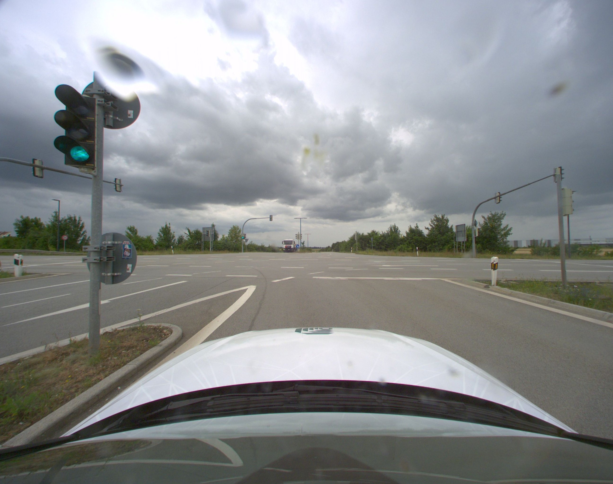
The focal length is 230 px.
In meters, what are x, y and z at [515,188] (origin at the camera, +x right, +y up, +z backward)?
(17.23, 4.33, -19.30)

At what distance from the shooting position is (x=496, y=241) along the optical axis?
30.8 metres

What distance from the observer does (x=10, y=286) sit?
8.42 m

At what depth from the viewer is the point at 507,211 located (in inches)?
1214

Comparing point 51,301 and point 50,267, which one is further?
point 50,267

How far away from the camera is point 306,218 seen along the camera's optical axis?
45.1m

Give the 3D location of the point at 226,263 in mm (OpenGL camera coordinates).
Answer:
(-6176, -1665, -16736)

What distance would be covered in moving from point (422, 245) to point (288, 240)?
27.7 metres

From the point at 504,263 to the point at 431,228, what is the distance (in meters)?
23.5

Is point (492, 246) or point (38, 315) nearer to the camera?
point (38, 315)

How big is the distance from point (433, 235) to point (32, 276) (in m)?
42.5

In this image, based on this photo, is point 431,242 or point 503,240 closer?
point 503,240

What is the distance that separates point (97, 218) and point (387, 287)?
7.49 metres

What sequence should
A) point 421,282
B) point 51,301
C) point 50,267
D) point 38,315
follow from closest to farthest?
point 38,315, point 51,301, point 421,282, point 50,267

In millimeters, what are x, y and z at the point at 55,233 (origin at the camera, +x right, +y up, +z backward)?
(-37833, 1054, -34018)

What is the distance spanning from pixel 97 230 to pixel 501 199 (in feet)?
91.4

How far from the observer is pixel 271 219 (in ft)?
134

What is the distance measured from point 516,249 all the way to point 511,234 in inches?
89.2

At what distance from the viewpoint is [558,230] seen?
312 inches

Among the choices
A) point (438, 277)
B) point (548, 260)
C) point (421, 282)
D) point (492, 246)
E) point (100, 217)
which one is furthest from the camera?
point (492, 246)

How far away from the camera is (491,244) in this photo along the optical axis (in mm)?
31509

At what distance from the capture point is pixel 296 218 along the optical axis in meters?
45.2

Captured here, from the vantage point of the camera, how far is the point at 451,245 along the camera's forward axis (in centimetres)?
3437
